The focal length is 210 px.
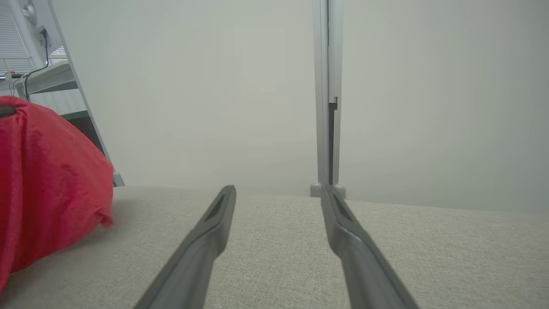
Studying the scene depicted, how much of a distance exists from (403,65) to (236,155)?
533mm

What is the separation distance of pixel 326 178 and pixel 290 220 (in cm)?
39.8

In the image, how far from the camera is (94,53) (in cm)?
75.5

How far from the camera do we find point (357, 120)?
564mm

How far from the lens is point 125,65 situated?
0.733 meters

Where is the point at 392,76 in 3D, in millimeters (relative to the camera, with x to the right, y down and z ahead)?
(279, -226, 499)

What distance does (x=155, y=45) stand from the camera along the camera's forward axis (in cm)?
66.3

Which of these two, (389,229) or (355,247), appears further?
(389,229)

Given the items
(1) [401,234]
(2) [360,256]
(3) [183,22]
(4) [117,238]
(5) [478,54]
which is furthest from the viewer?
(3) [183,22]

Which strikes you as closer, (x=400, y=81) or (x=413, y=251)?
(x=413, y=251)

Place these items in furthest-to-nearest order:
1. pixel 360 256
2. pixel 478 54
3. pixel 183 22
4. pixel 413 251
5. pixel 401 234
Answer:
pixel 183 22, pixel 478 54, pixel 401 234, pixel 413 251, pixel 360 256

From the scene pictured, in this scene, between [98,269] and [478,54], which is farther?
[478,54]

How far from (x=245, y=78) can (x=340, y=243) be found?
62.5 centimetres

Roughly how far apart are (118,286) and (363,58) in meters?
0.614

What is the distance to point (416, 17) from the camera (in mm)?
440

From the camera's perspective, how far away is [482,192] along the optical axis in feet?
1.735

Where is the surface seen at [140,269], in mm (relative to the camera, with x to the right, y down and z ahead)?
(-151, 110, 234)

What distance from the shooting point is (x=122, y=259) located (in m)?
0.252

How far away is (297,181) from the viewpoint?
70.2cm

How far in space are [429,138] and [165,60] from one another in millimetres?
805

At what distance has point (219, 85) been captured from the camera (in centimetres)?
65.1

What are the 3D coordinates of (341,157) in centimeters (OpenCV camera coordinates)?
(19.5, -4.1, 62.0)
